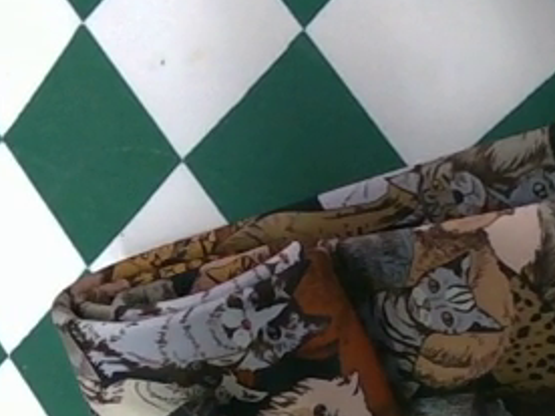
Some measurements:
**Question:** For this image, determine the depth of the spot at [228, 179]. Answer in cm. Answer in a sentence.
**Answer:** Judging by eye, the spot at [228, 179] is 17.4 cm from the camera.

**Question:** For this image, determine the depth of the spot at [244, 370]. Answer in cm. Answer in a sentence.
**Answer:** Judging by eye, the spot at [244, 370] is 13.5 cm from the camera.

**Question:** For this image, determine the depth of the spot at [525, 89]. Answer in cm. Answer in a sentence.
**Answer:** Judging by eye, the spot at [525, 89] is 14.1 cm from the camera.

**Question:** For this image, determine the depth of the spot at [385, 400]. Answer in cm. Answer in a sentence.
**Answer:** Judging by eye, the spot at [385, 400] is 13.9 cm from the camera.

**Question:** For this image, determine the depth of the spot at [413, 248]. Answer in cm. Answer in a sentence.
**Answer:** Judging by eye, the spot at [413, 248] is 13.8 cm from the camera.

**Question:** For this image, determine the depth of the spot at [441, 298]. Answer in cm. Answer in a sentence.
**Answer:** Judging by eye, the spot at [441, 298] is 13.6 cm from the camera.

